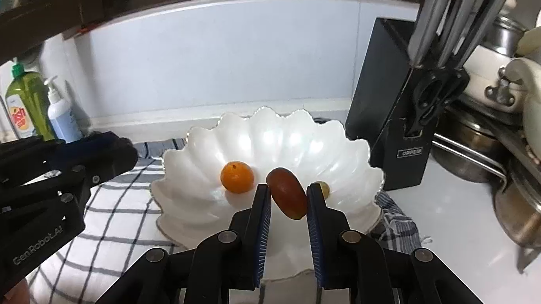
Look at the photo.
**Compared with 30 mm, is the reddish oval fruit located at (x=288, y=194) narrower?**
yes

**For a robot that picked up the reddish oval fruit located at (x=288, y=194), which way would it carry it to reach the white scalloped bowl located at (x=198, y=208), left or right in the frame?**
left

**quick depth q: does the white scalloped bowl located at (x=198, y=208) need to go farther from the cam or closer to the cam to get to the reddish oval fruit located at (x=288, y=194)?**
closer

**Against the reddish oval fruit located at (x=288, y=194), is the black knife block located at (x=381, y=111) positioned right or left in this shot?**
right

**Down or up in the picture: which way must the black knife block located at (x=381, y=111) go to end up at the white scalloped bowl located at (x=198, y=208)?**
down

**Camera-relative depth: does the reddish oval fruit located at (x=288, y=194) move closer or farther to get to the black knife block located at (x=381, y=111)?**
farther

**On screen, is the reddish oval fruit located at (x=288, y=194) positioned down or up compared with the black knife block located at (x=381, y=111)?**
down

